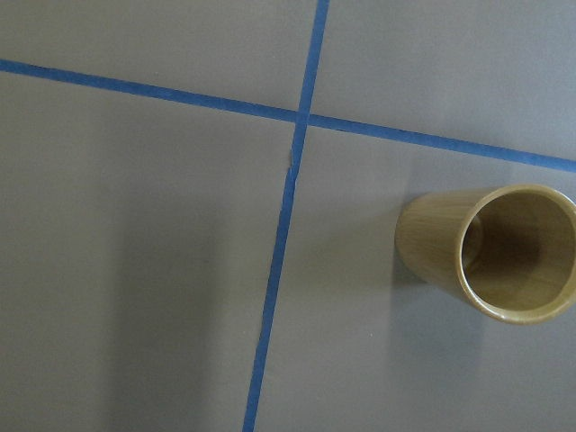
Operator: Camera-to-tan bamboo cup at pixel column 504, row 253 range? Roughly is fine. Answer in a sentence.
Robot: The tan bamboo cup at pixel column 504, row 253 appears at a camera distance of 33 centimetres.
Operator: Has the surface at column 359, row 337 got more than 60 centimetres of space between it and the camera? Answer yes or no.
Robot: no
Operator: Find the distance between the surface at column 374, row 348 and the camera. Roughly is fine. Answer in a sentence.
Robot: The surface at column 374, row 348 is at a depth of 38 centimetres.
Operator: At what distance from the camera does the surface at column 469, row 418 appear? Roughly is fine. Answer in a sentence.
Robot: Relative to the camera, the surface at column 469, row 418 sits at a depth of 38 centimetres.
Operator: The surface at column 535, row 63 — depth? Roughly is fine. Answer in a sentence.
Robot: The distance from the camera to the surface at column 535, row 63 comes out to 37 centimetres.
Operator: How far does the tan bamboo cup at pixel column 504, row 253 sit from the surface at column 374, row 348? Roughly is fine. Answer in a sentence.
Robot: Measured in 3D, the distance from the surface at column 374, row 348 to the tan bamboo cup at pixel column 504, row 253 is 14 centimetres.
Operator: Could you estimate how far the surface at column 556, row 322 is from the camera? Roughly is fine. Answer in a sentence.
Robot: The surface at column 556, row 322 is at a depth of 38 centimetres.
